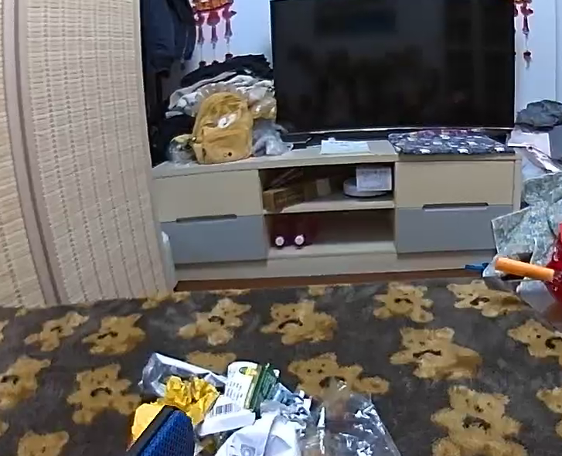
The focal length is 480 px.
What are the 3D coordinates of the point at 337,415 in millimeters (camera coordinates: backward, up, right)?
(-445, -186, 52)

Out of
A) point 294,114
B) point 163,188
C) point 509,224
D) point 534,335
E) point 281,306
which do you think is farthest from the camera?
point 294,114

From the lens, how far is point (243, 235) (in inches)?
73.87

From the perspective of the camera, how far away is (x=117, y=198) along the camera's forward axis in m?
1.26

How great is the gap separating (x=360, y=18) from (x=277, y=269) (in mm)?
1138

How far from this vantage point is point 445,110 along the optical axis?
197.8 centimetres

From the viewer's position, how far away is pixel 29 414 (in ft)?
1.76

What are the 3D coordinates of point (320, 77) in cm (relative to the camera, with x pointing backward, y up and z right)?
(-201.9, 66.0, 15.2)

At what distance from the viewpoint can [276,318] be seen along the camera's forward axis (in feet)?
2.37

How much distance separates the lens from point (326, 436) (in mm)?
417

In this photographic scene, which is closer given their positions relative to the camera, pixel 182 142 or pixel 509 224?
pixel 509 224

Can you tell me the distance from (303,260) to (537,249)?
2.982 feet

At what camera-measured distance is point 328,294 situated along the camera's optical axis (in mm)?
778

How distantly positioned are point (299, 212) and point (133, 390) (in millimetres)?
1412

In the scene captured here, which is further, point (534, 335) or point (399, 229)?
point (399, 229)

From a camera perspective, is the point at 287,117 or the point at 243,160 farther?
the point at 287,117

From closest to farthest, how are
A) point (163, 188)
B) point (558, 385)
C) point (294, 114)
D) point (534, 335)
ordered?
point (558, 385), point (534, 335), point (163, 188), point (294, 114)

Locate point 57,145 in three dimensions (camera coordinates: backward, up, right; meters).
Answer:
(-1.032, 0.201, -0.536)

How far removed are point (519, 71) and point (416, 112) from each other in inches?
23.39

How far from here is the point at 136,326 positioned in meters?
0.75

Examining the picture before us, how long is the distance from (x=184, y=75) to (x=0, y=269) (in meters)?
1.47

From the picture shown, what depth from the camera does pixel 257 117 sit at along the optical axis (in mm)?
1974

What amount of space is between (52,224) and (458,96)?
1.70m
